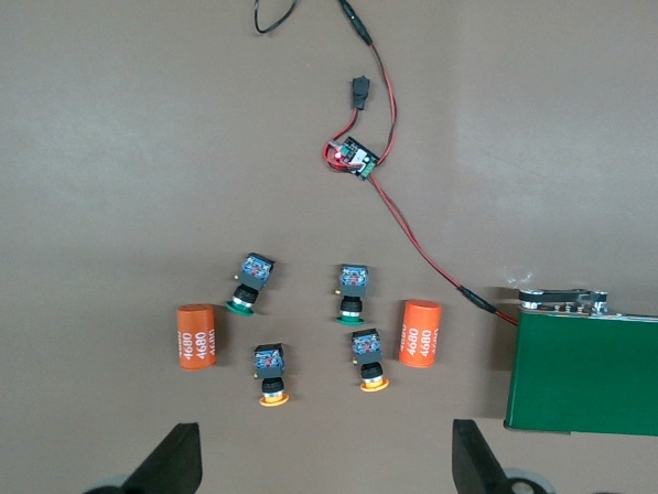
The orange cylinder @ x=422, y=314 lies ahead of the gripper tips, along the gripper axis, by 37.5 centimetres.
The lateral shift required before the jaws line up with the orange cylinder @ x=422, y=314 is 9.4 centimetres to the right.
